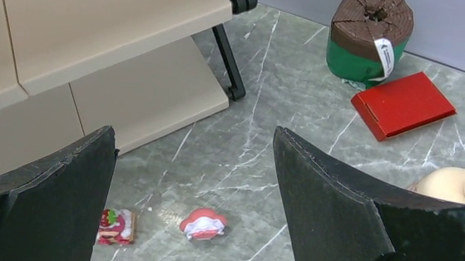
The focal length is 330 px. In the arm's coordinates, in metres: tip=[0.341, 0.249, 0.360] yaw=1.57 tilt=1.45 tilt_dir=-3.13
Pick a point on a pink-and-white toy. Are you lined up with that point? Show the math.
Pink-and-white toy: pixel (205, 224)
Spot straight below the gripper: (217, 245)
Offset right in the picture ≈ -0.013 m
Offset up in the picture ≈ 0.016 m
Picture right, in the arm's axes = (cos(yaw), sin(yaw)) = (cos(1.57), sin(1.57)) = (0.001, 1.000)
Picture up, in the arm's axes = (-sin(yaw), cos(yaw)) = (-1.000, 0.001)
Move = offset right · picture right + offset up · picture up = -0.013 · (0.001, 1.000) + 0.016 · (-1.000, 0.001) = (-0.016, -0.013) m
Target = tip + move = (0.341, 0.249) + (-0.016, -0.013) = (0.325, 0.236) m
Distance to move = √((-0.016)² + (-0.013)²) = 0.021 m
Lined up (within 0.02 m)? 0.021 ≥ 0.02, so no
